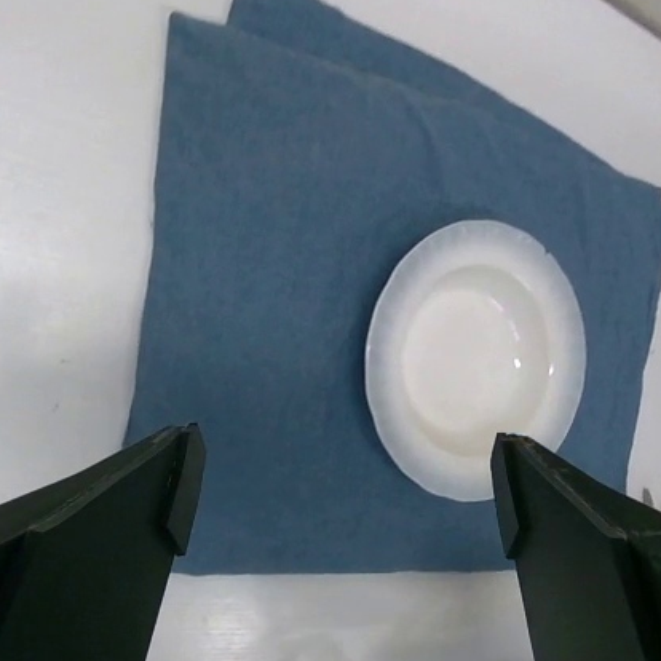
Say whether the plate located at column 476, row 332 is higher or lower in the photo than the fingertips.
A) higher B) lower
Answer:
A)
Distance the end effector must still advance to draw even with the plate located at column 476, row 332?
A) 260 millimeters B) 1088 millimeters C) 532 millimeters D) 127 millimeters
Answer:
A)
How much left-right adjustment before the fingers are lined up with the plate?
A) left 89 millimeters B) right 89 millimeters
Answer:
B)
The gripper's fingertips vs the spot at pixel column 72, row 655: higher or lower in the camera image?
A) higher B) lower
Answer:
A)
